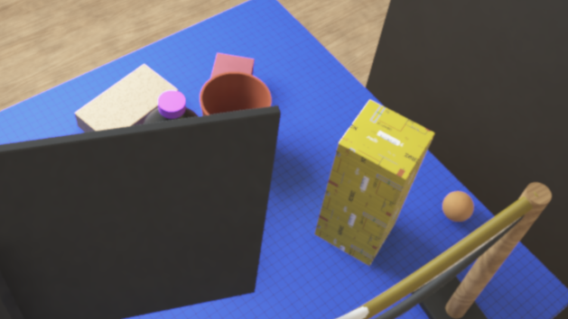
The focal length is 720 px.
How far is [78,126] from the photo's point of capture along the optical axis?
3.165 feet

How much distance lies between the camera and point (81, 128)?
0.960 metres

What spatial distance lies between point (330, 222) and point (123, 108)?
1.032ft

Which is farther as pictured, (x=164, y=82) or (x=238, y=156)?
(x=164, y=82)

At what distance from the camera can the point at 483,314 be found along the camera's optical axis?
0.851 metres

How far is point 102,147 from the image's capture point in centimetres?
50.0

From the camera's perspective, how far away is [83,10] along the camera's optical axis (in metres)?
2.012

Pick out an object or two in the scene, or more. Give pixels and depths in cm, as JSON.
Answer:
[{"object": "ball", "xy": [458, 206], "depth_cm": 90.9}, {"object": "box", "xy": [124, 102], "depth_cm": 95.9}]

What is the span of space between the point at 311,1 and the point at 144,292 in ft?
5.083

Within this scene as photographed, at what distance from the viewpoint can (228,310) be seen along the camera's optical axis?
841mm

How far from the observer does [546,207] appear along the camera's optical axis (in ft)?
4.463

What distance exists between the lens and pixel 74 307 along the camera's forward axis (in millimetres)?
695

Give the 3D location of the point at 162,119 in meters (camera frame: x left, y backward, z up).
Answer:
(0.136, -0.811, 0.045)

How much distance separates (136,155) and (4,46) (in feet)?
5.110

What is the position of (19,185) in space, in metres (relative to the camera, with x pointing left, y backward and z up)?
(0.186, -0.512, -0.018)

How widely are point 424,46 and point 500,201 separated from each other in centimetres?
35.1
